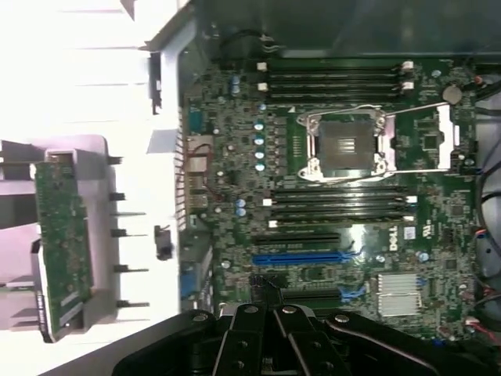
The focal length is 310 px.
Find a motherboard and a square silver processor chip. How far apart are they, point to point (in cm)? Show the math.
Motherboard: pixel (326, 178), depth ≈ 32.1 cm
Square silver processor chip: pixel (347, 142), depth ≈ 32.0 cm
Offset in the image plane ≈ 4.3 cm
Depth offset = 32.1 - 32.0 = 0.1 cm
Straight-line distance = sqrt(offset in the image plane^2 + depth offset^2) = sqrt(4.3^2 + 0.1^2) = 4.3 cm
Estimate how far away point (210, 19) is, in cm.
23.5
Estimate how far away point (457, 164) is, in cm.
32.1
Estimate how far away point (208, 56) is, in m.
0.26
